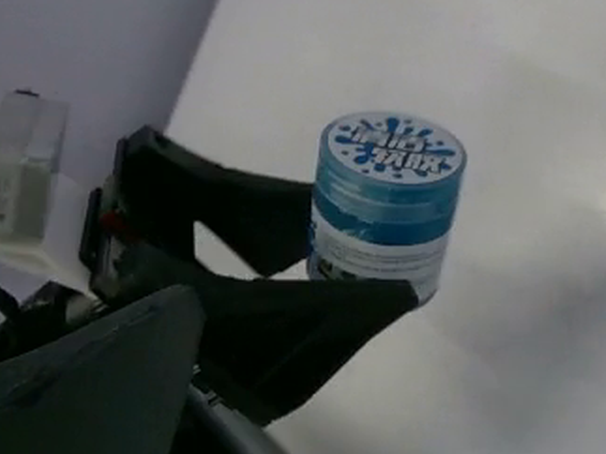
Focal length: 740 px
closer one (pixel <42, 4>, pixel <145, 226>) ... pixel <145, 226>
pixel <248, 319> camera range (centimeters) ... 29.8
pixel <53, 316> camera range (centimeters) ... 33.3
